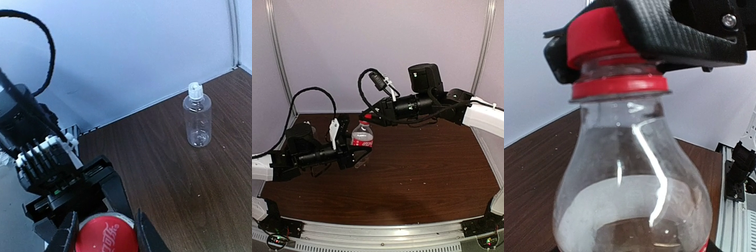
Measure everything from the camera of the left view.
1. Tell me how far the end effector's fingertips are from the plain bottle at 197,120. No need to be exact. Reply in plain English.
Straight-line range from the fingertips to the plain bottle at 197,120: 40 cm.
